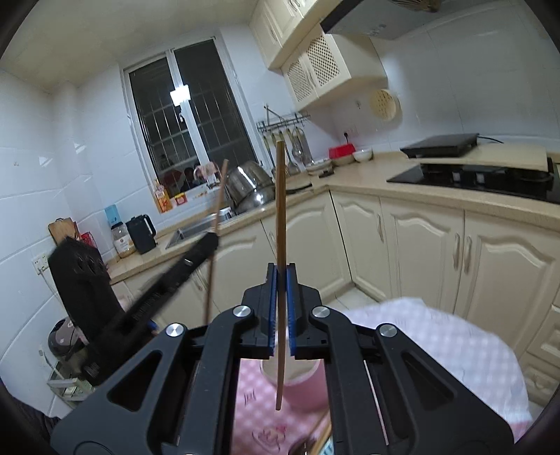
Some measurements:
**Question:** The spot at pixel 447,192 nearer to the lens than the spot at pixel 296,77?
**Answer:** Yes

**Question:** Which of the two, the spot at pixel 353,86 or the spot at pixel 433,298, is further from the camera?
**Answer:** The spot at pixel 353,86

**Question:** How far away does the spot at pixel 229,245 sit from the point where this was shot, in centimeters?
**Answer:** Approximately 109.6 centimetres

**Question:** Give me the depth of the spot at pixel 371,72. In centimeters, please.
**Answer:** Approximately 99.4 centimetres

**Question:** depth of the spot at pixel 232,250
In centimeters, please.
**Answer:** Approximately 110.4 centimetres

